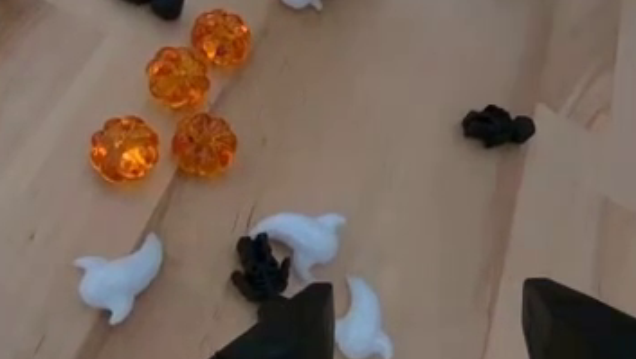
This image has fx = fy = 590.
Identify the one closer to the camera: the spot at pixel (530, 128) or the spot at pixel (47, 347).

spot at pixel (47, 347)

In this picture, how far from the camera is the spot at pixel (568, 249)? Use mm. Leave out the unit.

260

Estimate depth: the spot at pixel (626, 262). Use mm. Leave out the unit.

267

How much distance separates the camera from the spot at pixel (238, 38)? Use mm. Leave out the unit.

243

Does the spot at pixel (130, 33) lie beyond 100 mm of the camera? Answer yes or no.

Yes

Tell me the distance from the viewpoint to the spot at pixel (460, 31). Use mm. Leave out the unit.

296

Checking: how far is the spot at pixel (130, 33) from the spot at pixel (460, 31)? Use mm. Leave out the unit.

157

